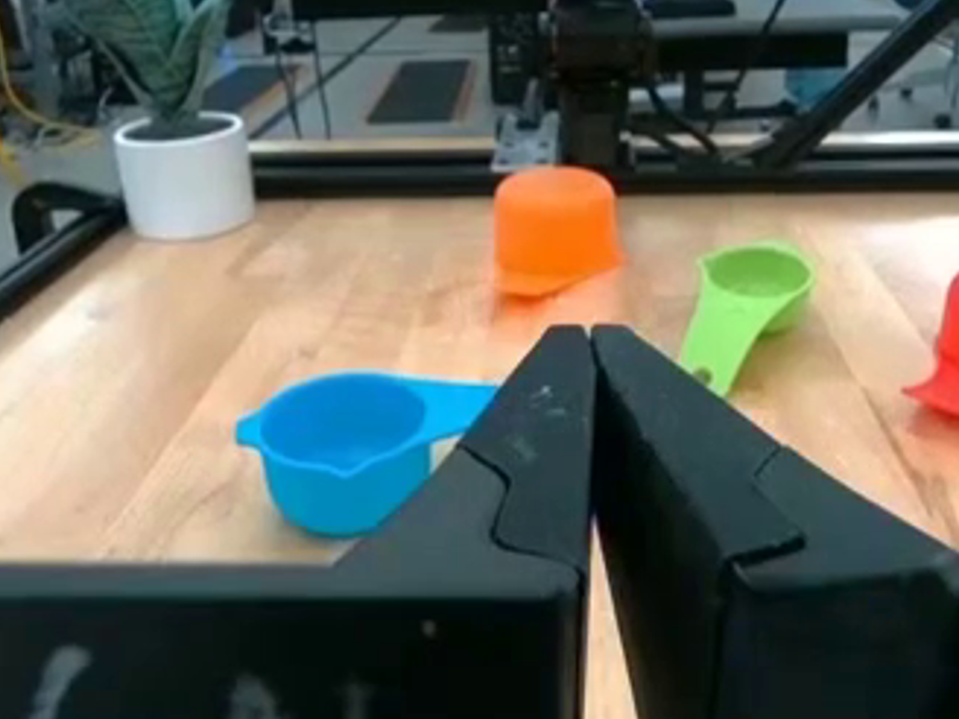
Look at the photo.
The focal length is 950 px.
Does nudging the orange cup at pixel column 556, row 200 toward the right edge of the picture mean closing in on the light blue cup at pixel column 340, row 434 sideways?
no
To guide a person at the camera from the orange cup at pixel column 556, row 200 to the light blue cup at pixel column 340, row 434, do I say go left or right?
left
